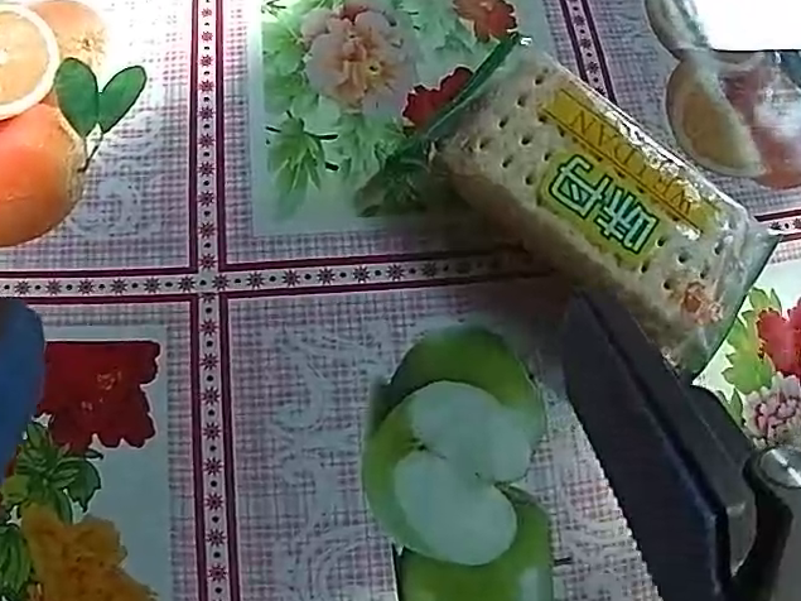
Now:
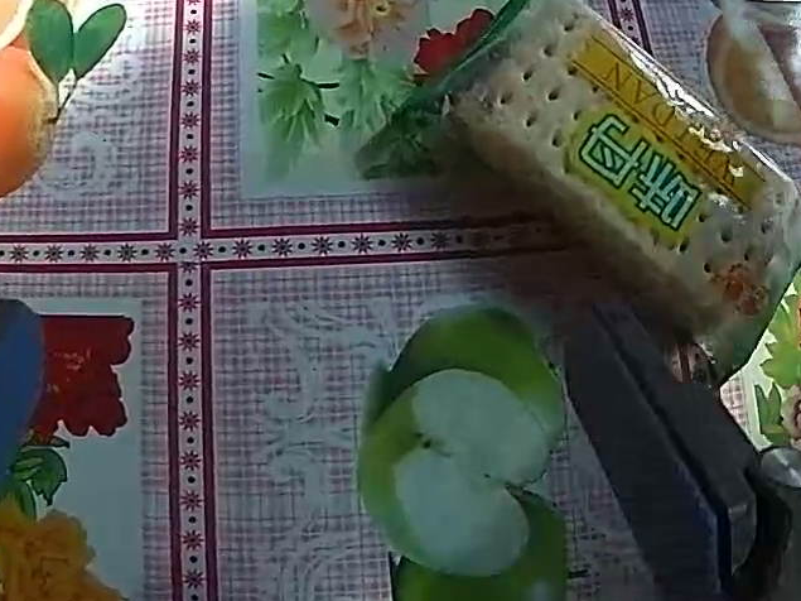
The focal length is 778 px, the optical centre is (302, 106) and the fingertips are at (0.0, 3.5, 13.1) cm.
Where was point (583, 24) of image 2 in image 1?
[552, 78]
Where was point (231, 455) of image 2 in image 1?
[249, 460]
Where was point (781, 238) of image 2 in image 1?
[734, 258]
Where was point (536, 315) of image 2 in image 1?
[515, 332]
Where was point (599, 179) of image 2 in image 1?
[567, 211]
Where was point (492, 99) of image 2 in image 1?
[472, 144]
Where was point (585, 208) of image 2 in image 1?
[555, 237]
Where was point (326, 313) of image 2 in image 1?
[330, 335]
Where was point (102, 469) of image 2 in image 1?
[133, 476]
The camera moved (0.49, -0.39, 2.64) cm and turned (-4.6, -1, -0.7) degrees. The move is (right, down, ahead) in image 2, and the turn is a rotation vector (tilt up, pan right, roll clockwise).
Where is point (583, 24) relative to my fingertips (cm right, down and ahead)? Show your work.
In image 1: (552, 78)
Lens distortion: too large to triangulate
Depth by eye ≈ 18.7 cm
Right of the camera ≈ 7.1 cm
Down from the camera ≈ -2.1 cm
Offset = (right, down, depth) - fingertips = (7.1, -2.1, 18.7) - (0.0, 3.5, 13.1) = (7.1, -5.6, 5.6) cm
Between the fingers? no
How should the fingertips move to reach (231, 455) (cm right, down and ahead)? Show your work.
In image 1: (249, 460)
Lens distortion: large, but it mostly cancels out here
Corrected for the turn = (249, 460) rotated by (4.6, 1, 0.7) degrees = (260, 386)
Parallax in y = 386 - 455 = -69 px
Pixels from centre = 386 - 106 = 280 px
Depth = (focal length · move down - pixels from centre · move ahead) / parallax = (778 · (-0.39) - 280 · 2.64) / (-69) = (-303.42 - 739.2) / (-69) = -1042.62 / (-69) = 15.1 cm
Right of the camera ≈ -1.5 cm
Down from the camera ≈ 7.3 cm
Offset = (right, down, depth) - fingertips = (-1.5, 7.3, 15.1) - (0.0, 3.5, 13.1) = (-1.5, 3.8, 2.0) cm
Between the fingers? no
